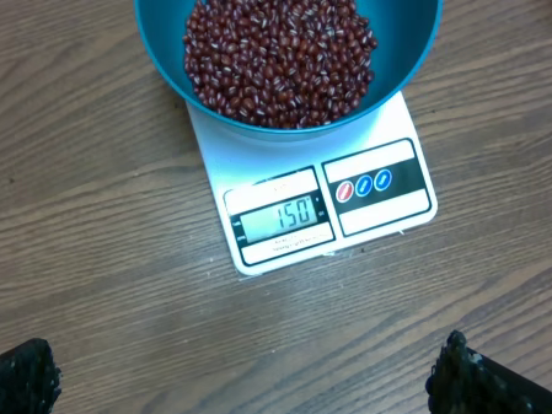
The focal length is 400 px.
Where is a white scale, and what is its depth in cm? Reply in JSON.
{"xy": [320, 194], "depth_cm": 28.3}
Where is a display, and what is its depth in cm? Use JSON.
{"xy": [288, 215], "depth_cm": 28.4}
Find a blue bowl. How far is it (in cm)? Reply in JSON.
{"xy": [405, 19], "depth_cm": 23.6}
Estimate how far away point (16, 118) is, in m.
0.313
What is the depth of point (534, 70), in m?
0.313
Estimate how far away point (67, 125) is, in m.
0.312
